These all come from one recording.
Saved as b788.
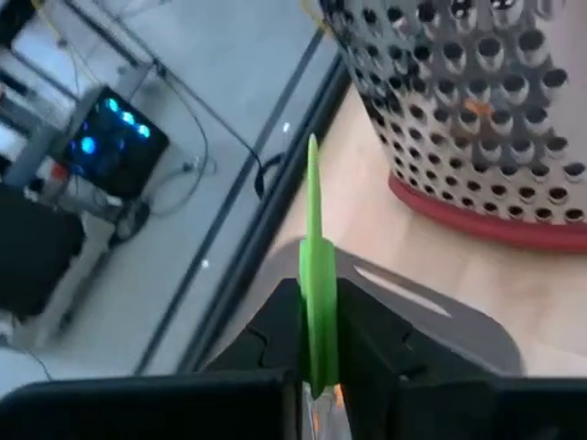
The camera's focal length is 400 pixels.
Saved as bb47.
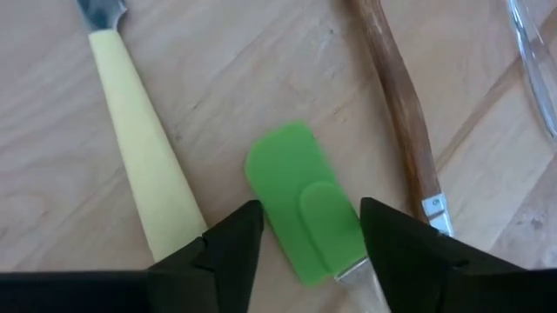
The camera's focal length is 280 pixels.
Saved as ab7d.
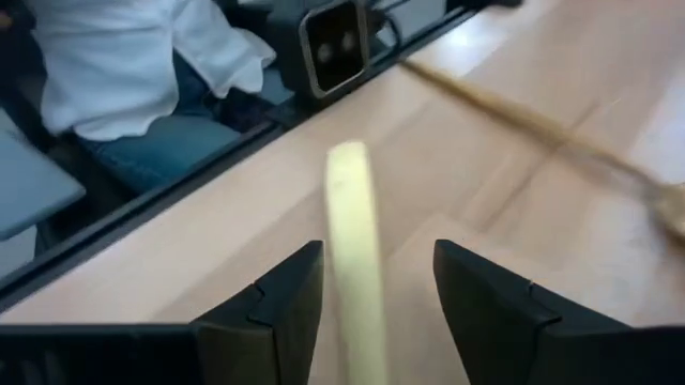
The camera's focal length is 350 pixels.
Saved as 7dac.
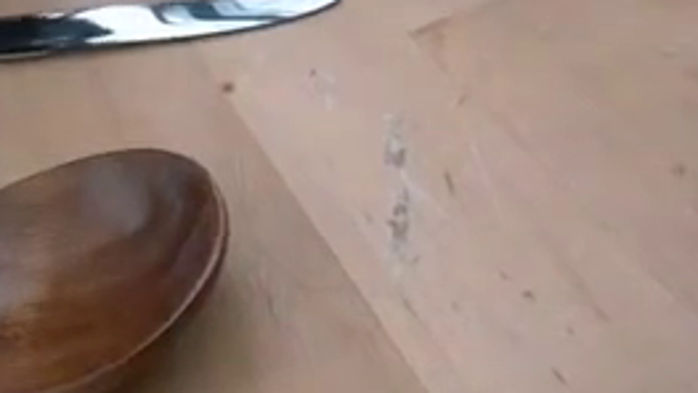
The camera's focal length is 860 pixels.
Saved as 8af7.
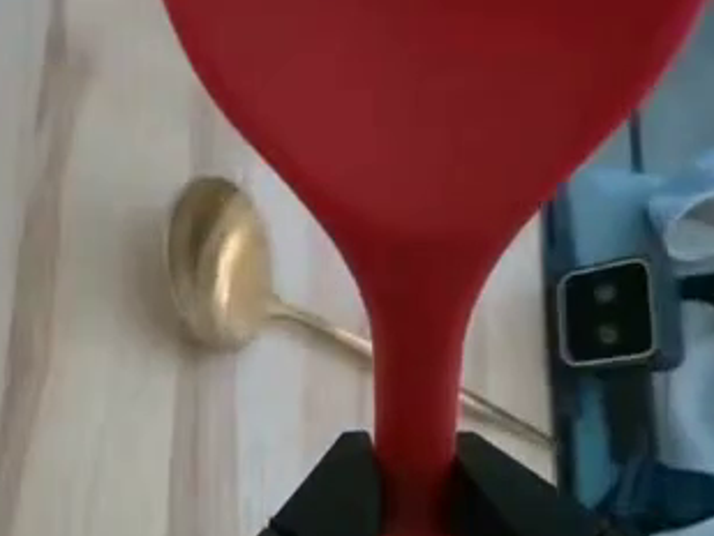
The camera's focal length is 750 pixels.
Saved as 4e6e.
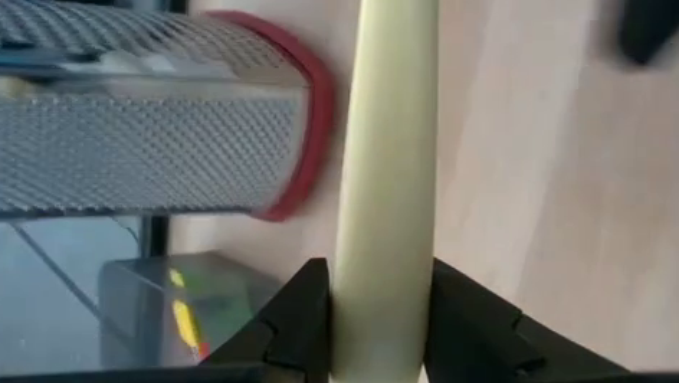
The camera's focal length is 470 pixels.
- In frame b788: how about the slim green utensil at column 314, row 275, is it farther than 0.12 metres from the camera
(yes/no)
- no
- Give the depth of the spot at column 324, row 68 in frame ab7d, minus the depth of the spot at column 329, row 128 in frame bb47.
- 0.08 metres
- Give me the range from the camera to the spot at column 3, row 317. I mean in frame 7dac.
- about 0.14 metres
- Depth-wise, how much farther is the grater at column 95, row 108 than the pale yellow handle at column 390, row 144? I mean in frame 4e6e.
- about 0.10 metres
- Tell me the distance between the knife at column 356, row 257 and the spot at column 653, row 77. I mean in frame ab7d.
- about 0.20 metres
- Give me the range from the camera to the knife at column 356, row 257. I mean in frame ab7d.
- about 0.12 metres
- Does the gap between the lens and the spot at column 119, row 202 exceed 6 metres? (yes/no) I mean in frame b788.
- no
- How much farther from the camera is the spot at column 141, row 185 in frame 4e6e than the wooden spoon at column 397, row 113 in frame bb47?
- 0.11 metres
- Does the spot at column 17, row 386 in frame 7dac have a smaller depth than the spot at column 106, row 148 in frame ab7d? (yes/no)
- yes
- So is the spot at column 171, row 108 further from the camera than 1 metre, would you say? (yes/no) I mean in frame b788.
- yes
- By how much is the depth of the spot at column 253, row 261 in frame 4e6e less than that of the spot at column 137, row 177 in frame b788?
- 1.93 metres
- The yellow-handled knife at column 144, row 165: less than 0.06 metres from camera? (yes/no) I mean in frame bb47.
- no
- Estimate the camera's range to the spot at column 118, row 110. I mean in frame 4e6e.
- about 0.19 metres
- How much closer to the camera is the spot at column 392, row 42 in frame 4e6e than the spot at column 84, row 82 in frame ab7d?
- 0.35 metres
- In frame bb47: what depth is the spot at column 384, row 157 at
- about 0.11 metres
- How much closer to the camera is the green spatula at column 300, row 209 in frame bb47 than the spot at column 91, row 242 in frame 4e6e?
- 2.49 metres
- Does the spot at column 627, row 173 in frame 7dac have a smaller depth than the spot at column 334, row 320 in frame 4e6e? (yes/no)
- no
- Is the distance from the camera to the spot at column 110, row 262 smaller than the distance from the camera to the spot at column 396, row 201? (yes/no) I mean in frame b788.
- no
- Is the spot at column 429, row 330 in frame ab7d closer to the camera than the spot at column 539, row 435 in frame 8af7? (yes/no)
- yes
